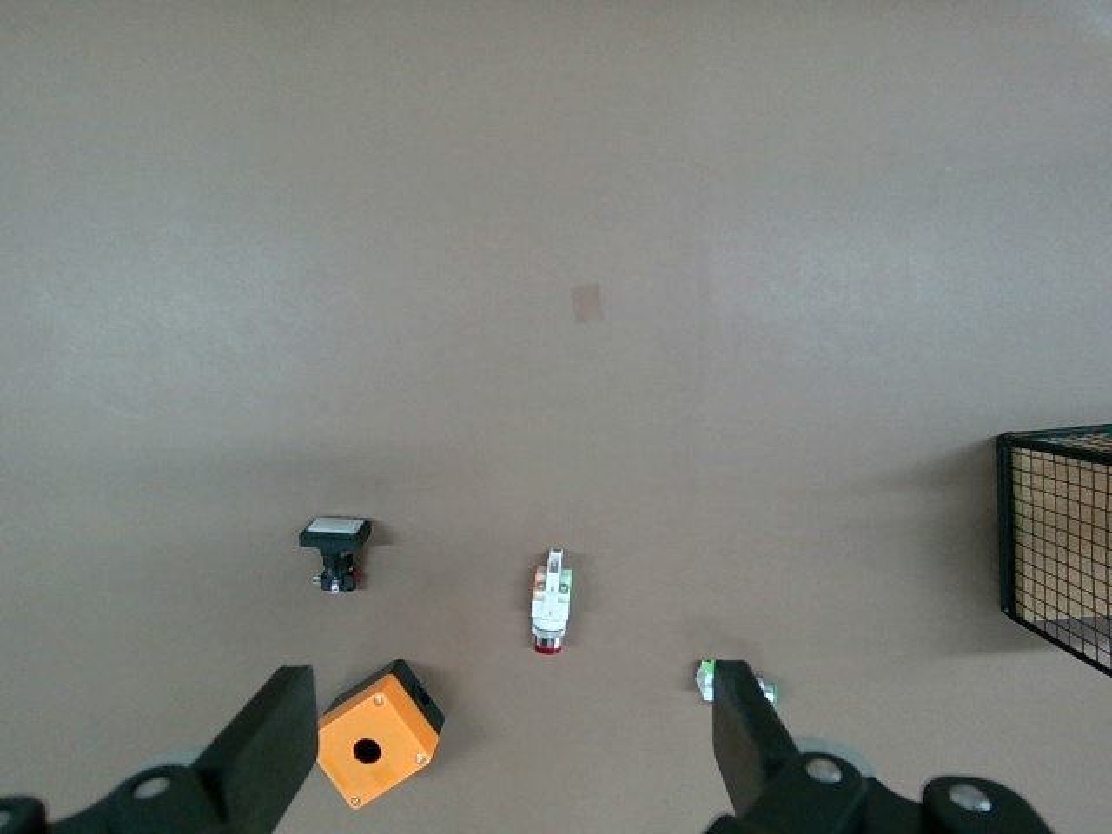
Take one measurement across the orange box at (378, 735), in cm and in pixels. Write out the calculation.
Physical size ≈ 8.0 cm
Edge pixels: (349, 692), (406, 777)
Size in the image = sqrt((406 - 349)^2 + (777 - 692)^2) = 102 px
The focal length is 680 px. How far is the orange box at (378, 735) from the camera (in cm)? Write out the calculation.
Distance = focal length * physical size / size in the image = 680 * 8.0 / 102 = 53.3 cm
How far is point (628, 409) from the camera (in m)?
0.561
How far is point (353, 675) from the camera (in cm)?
58.8
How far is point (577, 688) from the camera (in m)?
0.587
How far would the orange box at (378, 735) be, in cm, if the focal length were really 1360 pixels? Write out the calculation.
Distance = focal length * physical size / size in the image = 1360 * 8.0 / 102 = 106.7 cm
